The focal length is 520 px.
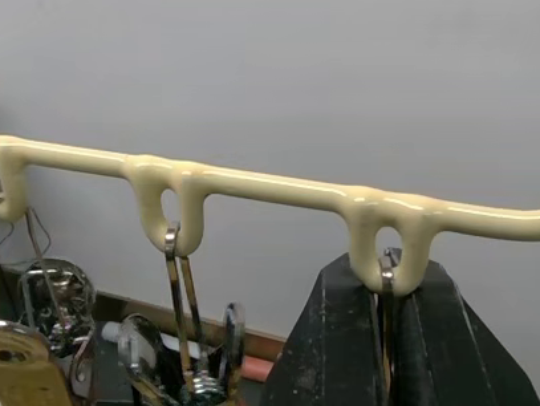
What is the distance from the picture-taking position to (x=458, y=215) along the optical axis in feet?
0.244

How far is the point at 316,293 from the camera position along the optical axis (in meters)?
0.081

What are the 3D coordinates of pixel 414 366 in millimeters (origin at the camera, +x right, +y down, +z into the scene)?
(20, 22, 68)

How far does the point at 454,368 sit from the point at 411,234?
2.1cm

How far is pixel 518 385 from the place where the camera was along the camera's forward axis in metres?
0.062

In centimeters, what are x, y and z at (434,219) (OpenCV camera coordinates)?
(2.5, 0.3, 7.6)

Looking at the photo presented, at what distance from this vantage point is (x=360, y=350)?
6.7 cm

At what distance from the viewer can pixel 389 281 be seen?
7.9 centimetres

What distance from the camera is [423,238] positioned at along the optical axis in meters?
0.077

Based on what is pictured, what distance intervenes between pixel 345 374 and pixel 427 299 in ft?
0.064

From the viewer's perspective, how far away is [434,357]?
0.065 m

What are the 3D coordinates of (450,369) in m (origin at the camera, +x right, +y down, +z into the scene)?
(0.023, 0.021, 0.064)

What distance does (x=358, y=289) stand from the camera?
8.0cm

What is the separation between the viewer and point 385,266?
0.081 m
